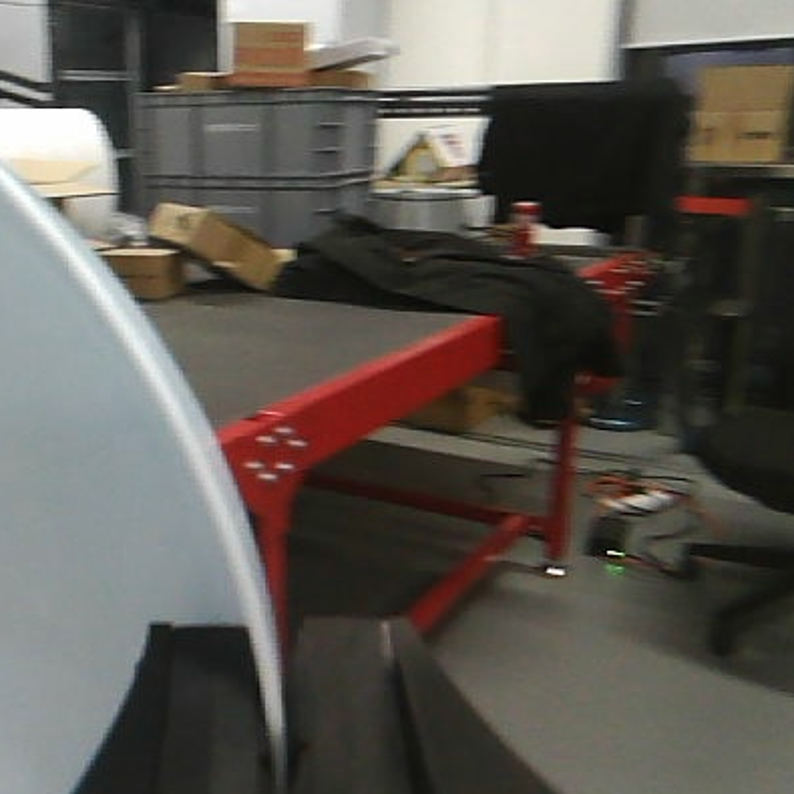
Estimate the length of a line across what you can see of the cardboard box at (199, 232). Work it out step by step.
Real span ≈ 30.6 cm
Edge pixels: (156, 211), (278, 272)
Span in the image = sqrt((278 - 156)^2 + (272 - 211)^2) = 136 px
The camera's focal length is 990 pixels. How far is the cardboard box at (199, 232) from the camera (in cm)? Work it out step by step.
Depth = focal length * real span / span in the image = 990 * 30.6 / 136 = 222.8 cm
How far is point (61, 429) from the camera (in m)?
0.129
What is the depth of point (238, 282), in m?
2.205
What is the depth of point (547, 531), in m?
2.558
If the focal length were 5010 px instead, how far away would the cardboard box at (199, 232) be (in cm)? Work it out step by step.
Depth = focal length * real span / span in the image = 5010 * 30.6 / 136 = 1127.2 cm
